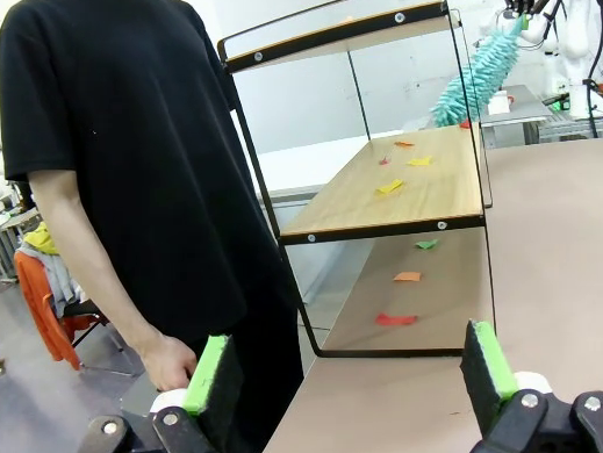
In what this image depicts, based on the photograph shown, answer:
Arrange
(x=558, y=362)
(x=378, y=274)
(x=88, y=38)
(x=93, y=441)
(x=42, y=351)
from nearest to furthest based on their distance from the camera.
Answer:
(x=93, y=441), (x=558, y=362), (x=88, y=38), (x=378, y=274), (x=42, y=351)

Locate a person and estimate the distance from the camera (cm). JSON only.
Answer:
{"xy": [120, 102], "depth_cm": 52.9}

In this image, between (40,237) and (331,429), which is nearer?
(331,429)

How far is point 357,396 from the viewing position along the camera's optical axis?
0.40m

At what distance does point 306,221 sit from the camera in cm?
43.6

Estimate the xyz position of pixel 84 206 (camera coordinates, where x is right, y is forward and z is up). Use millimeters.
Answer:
(-309, 544, 27)

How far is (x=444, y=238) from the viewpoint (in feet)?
2.15

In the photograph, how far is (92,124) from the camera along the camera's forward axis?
51.3cm

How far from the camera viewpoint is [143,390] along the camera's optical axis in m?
1.29

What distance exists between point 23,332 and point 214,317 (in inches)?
122.71

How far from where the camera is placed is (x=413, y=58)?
3.37 m

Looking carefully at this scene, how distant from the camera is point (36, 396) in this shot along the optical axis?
1983 mm

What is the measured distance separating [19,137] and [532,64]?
140.32 inches

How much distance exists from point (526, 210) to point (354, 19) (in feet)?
1.60

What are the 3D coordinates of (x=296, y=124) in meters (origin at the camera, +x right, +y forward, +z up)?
(-0.029, 2.422, 0.595)

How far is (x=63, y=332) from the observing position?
198.9 centimetres

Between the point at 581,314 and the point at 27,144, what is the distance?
2.276ft

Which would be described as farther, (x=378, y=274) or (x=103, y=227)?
(x=378, y=274)
